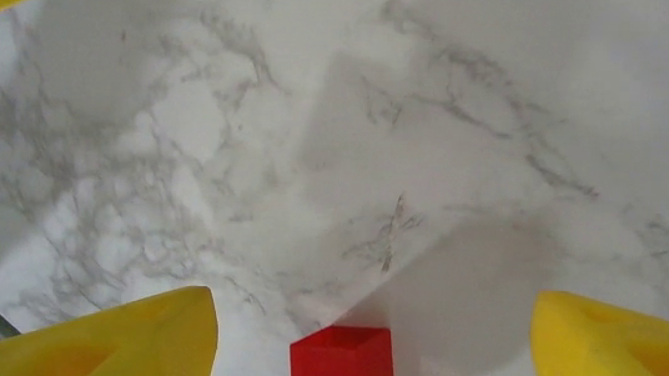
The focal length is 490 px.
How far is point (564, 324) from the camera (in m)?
0.078
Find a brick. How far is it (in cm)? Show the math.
Pixel: (342, 374)
Edge pixels: (291, 373), (392, 373)
Size in pixels = 392 - 291 = 101 px
Actual size ~ 4.2 cm
Distance from the camera = focal length * actual size / size in pixels = 490 * 4.2 / 101 = 20.4 cm
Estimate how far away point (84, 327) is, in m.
0.073
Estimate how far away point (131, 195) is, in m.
0.295
